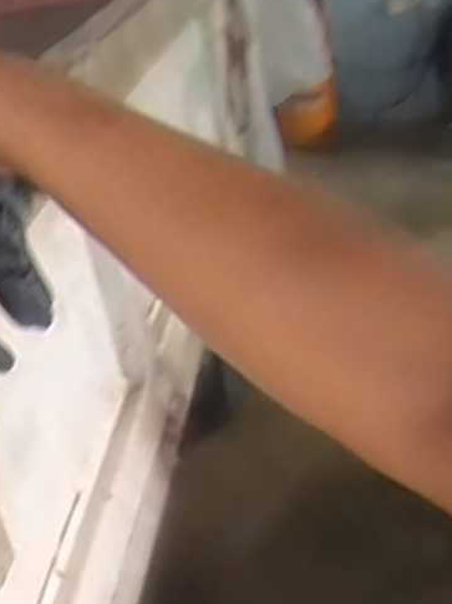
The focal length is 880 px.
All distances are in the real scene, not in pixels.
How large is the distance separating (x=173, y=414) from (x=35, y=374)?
0.901ft

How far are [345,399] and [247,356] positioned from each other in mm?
48

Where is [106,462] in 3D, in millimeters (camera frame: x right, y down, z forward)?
(-116, 157, 850)

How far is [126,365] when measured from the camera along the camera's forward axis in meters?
0.99

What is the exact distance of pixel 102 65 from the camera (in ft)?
3.04

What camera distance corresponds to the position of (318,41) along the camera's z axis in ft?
9.40

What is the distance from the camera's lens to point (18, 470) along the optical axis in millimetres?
712

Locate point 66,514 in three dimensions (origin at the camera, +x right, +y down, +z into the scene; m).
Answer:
(-0.139, 0.187, 0.760)

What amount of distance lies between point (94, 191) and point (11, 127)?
4.5 centimetres

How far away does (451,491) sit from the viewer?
1.111ft

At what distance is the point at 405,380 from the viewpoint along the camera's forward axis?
0.35 meters

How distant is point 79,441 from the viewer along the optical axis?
2.690 ft

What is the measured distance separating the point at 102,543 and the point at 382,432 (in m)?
0.48

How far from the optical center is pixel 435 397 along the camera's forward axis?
1.124 feet

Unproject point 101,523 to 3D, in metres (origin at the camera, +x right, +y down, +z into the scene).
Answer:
(-0.113, 0.202, 0.789)

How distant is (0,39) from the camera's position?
1776 mm
